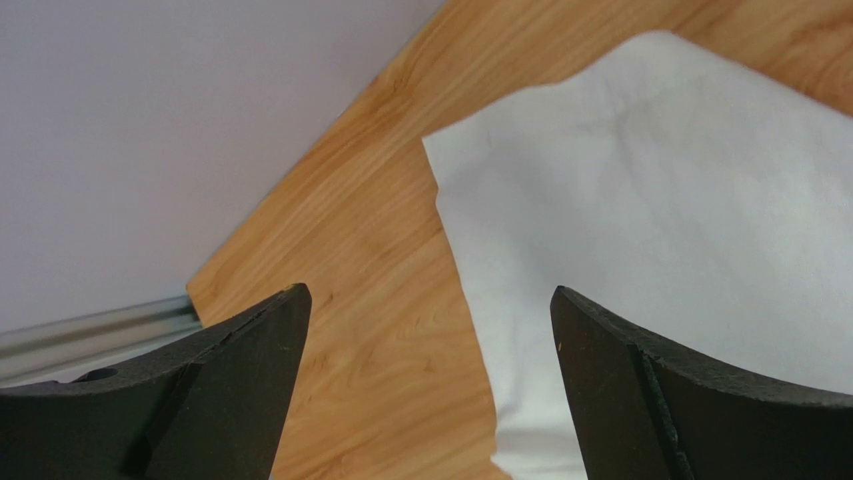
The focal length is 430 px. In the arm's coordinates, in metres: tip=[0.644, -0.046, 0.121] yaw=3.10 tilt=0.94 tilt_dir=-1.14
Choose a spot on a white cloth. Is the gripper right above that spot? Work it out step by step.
White cloth: at (647, 181)
Where the gripper would land: (527, 269)
Error right in the image: about 0.057 m
Error up in the image: about 0.046 m
Image right, in the arm's axes = (cos(yaw), sin(yaw)) = (cos(3.10), sin(3.10)) = (-0.999, 0.042)
Image up, in the arm's axes = (-sin(yaw), cos(yaw)) = (-0.042, -0.999)
Move = error right * image right + error up * image up = 0.057 * (-0.999, 0.042) + 0.046 * (-0.042, -0.999) = (-0.059, -0.044) m
Target = tip + move = (0.644, -0.046) + (-0.059, -0.044) = (0.585, -0.090) m
Distance to move = sqrt((-0.059)^2 + (-0.044)^2) = 0.074 m
Lined up (within 0.02 m)? 0.074 >= 0.02, so no
